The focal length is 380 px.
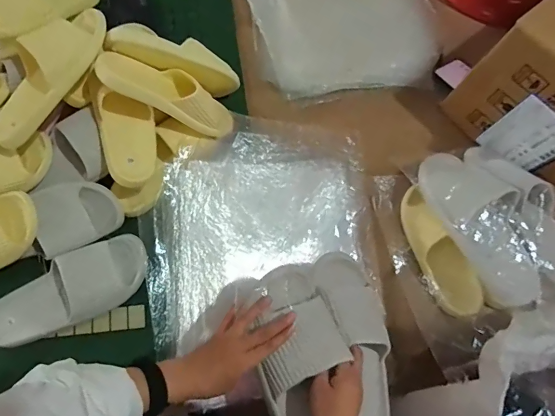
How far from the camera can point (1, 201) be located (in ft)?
1.832

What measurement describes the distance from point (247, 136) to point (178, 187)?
0.617 ft

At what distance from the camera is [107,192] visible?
0.636 m

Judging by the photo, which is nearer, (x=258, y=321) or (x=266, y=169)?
(x=258, y=321)

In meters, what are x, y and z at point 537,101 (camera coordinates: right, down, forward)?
(0.408, -0.168, 0.680)

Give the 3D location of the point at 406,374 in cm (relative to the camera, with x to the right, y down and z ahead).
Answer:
(20.8, 27.9, 66.0)

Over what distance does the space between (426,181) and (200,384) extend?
0.512 m

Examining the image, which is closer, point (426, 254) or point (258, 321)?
point (258, 321)

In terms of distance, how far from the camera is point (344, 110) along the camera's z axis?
31.10 inches

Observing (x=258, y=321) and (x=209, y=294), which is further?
(x=209, y=294)

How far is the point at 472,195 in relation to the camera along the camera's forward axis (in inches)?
27.06

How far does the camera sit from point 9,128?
0.551 meters

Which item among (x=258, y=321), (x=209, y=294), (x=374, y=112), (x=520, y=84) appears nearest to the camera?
(x=258, y=321)

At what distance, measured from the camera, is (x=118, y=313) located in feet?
2.039

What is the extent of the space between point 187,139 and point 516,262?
568mm

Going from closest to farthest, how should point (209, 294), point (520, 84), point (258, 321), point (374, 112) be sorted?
point (258, 321) → point (209, 294) → point (520, 84) → point (374, 112)

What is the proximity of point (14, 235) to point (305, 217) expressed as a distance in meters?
0.488

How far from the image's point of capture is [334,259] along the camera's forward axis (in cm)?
61.1

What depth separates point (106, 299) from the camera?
61.1 cm

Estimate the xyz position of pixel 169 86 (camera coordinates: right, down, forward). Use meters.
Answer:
(-0.193, -0.213, 0.664)

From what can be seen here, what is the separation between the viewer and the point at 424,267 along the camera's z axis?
709 millimetres

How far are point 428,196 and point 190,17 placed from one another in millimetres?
622

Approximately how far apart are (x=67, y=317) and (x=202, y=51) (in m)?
0.507
